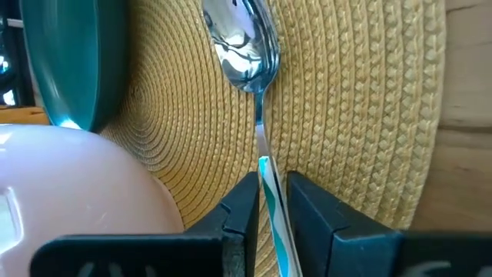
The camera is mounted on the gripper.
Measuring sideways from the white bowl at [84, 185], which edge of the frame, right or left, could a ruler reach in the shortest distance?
left
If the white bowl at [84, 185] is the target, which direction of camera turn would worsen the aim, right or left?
right
